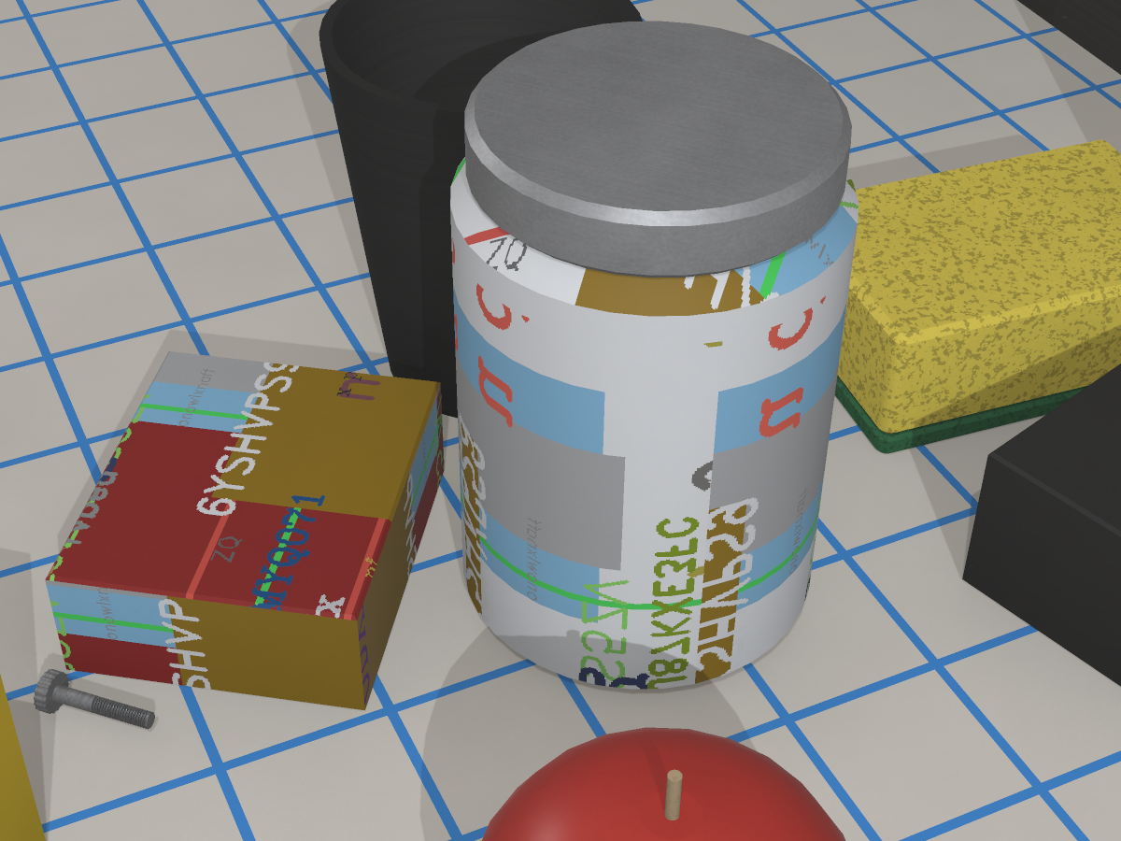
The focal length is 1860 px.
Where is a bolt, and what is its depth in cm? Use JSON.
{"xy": [61, 693], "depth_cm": 41.3}
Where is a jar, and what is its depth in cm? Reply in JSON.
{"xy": [647, 345], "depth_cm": 35.3}
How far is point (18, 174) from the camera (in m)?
0.587
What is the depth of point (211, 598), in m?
0.403
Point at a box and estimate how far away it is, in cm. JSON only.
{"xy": [253, 531], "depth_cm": 41.8}
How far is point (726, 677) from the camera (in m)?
0.427
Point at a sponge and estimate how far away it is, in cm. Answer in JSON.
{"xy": [982, 294], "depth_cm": 47.6}
